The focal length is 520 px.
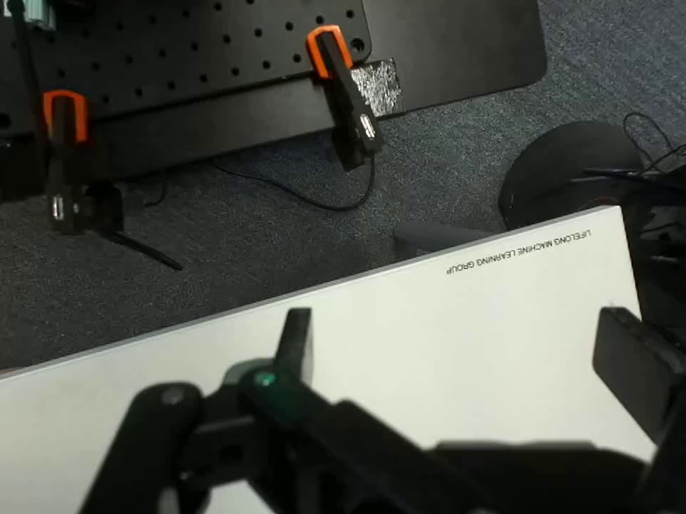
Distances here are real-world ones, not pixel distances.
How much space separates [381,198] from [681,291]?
2.198ft

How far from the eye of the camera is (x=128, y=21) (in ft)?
1.344

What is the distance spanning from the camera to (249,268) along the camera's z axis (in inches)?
49.65

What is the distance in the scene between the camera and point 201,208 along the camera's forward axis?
1.234 m

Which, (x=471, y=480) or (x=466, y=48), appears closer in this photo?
(x=471, y=480)

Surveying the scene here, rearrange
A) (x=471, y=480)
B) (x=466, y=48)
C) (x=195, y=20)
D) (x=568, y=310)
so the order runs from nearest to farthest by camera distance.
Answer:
(x=471, y=480), (x=195, y=20), (x=466, y=48), (x=568, y=310)

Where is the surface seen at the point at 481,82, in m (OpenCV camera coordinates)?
(0.130, -0.164, 0.490)

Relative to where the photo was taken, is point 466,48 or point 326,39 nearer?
point 326,39

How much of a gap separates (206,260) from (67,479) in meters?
0.777

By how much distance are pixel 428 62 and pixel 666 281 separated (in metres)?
0.882

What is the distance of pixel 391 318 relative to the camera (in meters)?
0.525

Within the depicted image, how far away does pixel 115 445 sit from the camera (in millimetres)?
95

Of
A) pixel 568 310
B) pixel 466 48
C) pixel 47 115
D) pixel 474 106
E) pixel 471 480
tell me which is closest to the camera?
pixel 471 480

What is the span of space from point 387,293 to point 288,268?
2.533 feet

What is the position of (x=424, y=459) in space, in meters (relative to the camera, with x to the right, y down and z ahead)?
(0.013, 0.033, 0.084)

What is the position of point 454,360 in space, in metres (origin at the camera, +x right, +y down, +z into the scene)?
(0.115, 0.107, 0.539)

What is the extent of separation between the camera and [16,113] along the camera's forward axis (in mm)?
403

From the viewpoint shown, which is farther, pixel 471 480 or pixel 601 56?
pixel 601 56

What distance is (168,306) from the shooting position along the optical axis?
49.02 inches

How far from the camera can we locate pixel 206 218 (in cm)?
123.8

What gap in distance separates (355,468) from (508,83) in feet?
1.581

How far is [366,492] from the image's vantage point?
0.080m

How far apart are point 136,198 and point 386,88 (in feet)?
2.977
